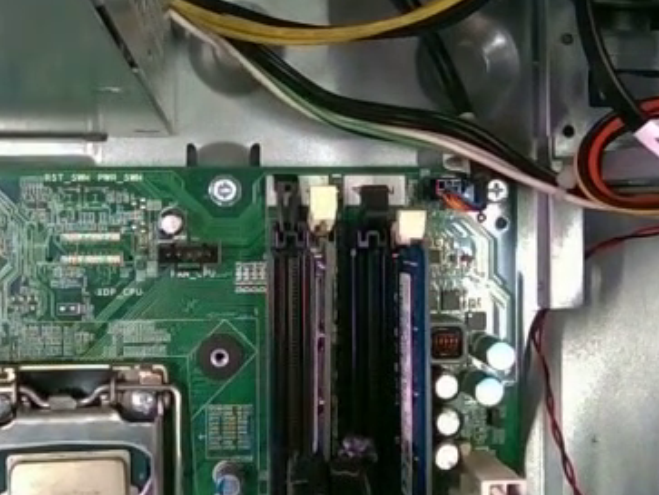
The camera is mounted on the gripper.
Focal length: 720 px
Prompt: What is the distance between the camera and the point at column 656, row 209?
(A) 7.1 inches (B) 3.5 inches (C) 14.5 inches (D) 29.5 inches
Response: A

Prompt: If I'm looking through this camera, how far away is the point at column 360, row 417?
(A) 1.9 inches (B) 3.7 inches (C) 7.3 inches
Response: C

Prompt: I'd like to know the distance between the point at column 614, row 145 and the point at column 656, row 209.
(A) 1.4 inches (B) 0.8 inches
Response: B

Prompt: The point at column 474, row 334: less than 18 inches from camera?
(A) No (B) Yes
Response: B

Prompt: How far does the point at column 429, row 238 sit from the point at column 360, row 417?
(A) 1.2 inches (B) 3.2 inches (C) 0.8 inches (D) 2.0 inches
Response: D

